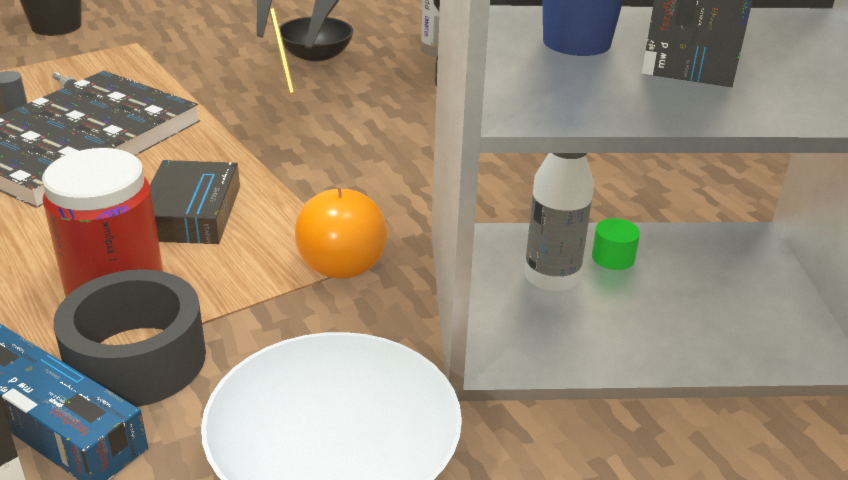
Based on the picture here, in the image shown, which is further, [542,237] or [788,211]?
[788,211]

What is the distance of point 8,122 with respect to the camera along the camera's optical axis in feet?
3.251

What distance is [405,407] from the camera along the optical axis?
67.3 cm

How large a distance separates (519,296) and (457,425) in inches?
7.61

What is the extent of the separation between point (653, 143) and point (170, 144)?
590 mm

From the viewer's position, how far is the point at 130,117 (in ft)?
3.306

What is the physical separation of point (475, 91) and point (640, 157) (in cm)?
49.8

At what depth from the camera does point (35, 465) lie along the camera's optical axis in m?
0.639

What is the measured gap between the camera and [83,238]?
72.1 centimetres

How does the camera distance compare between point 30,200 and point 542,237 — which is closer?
point 542,237

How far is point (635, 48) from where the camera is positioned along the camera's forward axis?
69.6 centimetres

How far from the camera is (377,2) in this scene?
1.375m

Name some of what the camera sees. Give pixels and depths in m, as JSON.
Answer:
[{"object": "bowl", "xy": [325, 36], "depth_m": 1.235}, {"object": "jar", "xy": [99, 216], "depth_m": 0.714}]

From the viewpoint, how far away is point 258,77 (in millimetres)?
1154

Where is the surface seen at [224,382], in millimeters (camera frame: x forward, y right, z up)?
(648, -137, -98)

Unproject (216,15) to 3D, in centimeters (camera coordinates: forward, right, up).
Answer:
(131.6, -28.9, 31.3)

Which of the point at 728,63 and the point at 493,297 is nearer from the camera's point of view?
the point at 728,63

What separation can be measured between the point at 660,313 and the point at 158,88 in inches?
25.83
